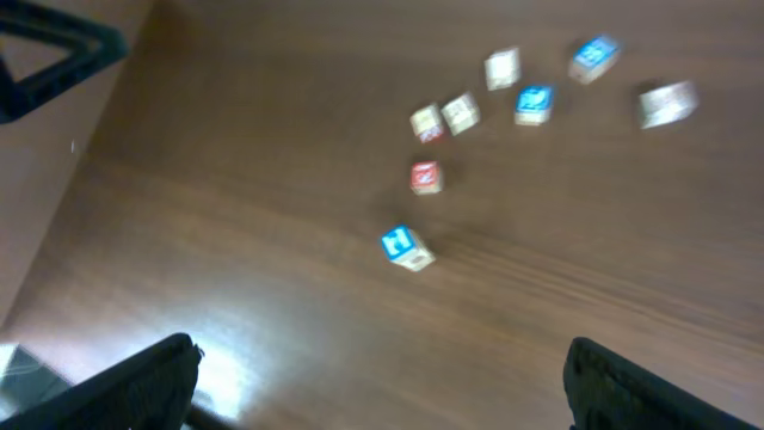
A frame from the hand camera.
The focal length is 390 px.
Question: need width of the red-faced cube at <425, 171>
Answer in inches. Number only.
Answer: 1.5

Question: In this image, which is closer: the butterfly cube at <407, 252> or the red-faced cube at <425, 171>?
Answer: butterfly cube

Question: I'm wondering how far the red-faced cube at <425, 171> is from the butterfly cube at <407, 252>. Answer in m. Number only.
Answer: 0.130

